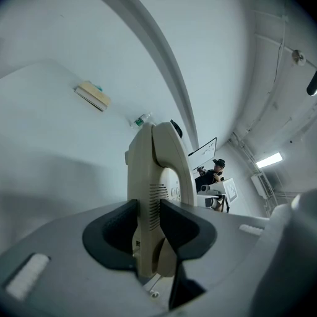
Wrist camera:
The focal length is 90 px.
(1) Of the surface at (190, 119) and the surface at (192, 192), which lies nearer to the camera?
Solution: the surface at (192, 192)
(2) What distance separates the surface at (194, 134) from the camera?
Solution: around 210.3 centimeters
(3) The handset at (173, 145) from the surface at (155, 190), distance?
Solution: around 6.0 centimeters
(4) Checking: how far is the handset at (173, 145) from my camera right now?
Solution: around 11.6 centimeters
